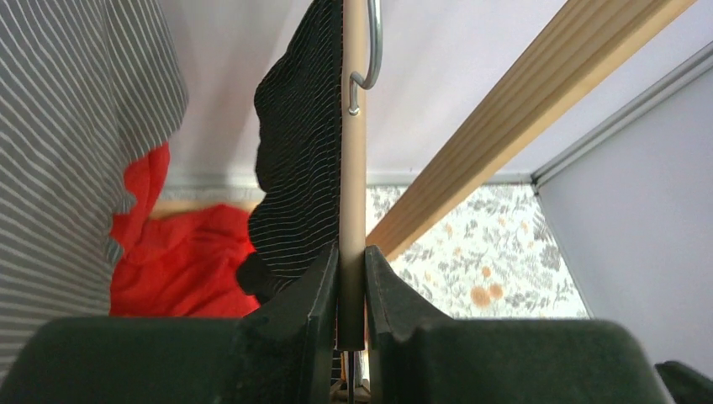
Which is nearer to the camera, would you say: pixel (48, 366) or pixel (656, 235)? Pixel (48, 366)
Based on this photo, what's the distance between pixel (38, 86) and pixel (72, 57)? A rough figure will do. 36 mm
What is the direct line distance between pixel (48, 366) and pixel (557, 132)? A rough figure will do. 842 mm
So how far away from us is pixel (390, 291) in this picture? A rough figure will do. 94 mm
Who's closer to the camera, pixel (72, 57) or pixel (557, 132)? Pixel (72, 57)
Can you measure pixel (656, 235) to pixel (219, 178)? A rough figure will do. 795 mm
Need to know the nearer one: pixel (219, 178) or pixel (38, 86). Pixel (38, 86)
